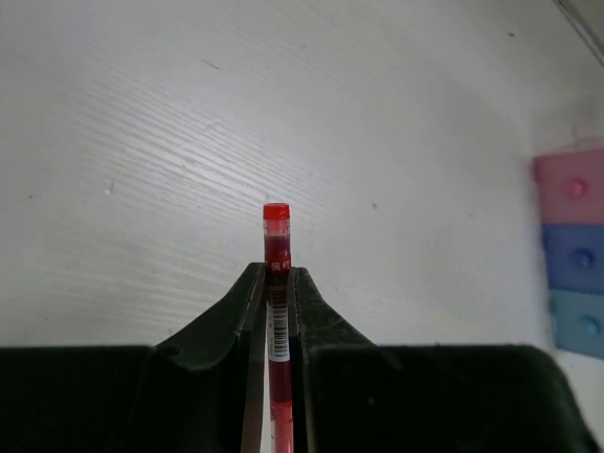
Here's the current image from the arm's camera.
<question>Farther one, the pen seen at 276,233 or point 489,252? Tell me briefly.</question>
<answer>My answer is point 489,252.</answer>
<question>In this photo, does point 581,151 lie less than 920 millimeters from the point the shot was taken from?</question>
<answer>Yes</answer>
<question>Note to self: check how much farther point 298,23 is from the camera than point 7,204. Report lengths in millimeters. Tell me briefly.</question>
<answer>88 millimeters more distance.</answer>
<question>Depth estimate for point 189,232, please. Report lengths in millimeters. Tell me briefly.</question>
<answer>Roughly 220 millimeters from the viewpoint.</answer>
